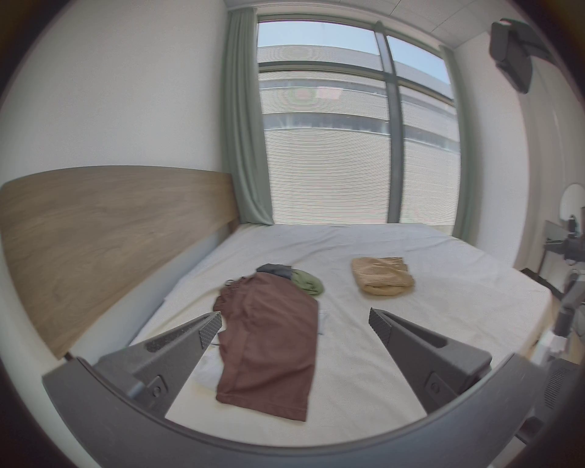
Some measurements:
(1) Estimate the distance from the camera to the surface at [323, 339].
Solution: It's roughly 0.36 meters from the lens.
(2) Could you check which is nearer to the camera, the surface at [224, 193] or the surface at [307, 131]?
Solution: the surface at [224, 193]
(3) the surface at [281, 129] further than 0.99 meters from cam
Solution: Yep
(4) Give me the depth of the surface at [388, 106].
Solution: Close to 1.24 meters.
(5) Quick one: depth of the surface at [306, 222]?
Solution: Somewhere near 1.57 meters.
